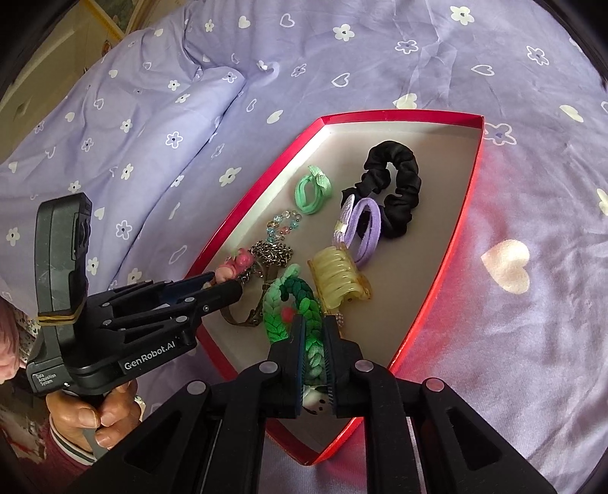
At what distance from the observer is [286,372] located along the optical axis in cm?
8.0

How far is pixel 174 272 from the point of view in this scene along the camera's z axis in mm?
289

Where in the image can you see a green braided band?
(277, 301)

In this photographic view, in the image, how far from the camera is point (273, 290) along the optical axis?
148 mm

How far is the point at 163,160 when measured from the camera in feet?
1.475

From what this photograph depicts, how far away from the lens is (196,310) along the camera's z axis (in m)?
0.141

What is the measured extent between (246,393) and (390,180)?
0.185 metres

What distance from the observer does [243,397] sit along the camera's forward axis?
0.063 m

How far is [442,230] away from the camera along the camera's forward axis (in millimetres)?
141

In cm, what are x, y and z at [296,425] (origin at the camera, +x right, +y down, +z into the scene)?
(-0.7, 9.4, 10.9)

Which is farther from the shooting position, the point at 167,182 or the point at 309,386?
the point at 167,182

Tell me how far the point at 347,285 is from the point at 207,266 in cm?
17.5

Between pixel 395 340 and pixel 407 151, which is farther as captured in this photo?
pixel 407 151

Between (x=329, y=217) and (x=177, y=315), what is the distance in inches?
5.76

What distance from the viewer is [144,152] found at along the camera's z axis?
1.395ft

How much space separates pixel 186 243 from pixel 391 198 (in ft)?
0.940

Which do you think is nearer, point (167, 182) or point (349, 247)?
point (349, 247)

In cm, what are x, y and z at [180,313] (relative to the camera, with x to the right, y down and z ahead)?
(-8.0, 3.3, 12.9)
